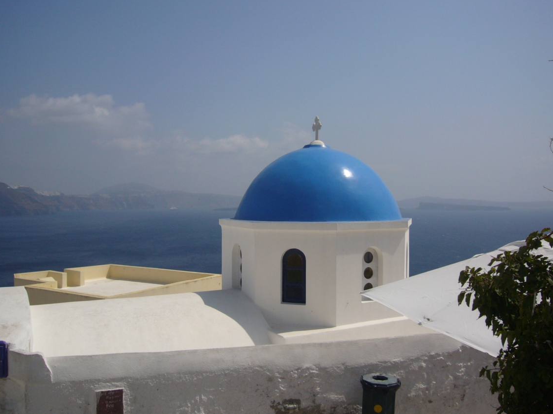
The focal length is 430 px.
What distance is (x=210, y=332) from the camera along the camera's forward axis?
7.69 m

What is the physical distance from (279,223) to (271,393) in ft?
11.1

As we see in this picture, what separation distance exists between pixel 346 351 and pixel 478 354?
1.97 meters

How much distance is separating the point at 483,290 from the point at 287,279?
5.37 metres

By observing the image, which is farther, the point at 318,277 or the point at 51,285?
the point at 51,285

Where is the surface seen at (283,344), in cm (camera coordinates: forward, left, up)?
(589, -10, -188)

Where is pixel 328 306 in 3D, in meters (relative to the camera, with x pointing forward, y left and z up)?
(8.34, -1.01, -1.92)

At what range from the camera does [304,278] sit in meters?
8.60

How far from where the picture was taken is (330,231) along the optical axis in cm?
828

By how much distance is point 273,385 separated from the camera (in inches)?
231

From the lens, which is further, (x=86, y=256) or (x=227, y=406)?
(x=86, y=256)

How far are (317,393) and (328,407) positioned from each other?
0.24 m

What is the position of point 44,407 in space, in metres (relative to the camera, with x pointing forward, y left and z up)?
(5.21, 2.75, -2.39)

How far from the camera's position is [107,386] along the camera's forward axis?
540 centimetres

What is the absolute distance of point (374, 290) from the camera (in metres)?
6.12

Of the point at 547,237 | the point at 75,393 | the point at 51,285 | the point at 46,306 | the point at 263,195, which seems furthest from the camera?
the point at 51,285

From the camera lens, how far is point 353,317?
8.46 meters

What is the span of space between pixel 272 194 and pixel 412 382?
179 inches

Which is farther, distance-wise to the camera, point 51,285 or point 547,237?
point 51,285

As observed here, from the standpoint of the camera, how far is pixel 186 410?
563 cm

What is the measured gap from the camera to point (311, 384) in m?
5.94

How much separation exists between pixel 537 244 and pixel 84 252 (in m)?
82.3

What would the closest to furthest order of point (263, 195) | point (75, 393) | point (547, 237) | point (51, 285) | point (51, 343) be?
point (547, 237) < point (75, 393) < point (51, 343) < point (263, 195) < point (51, 285)
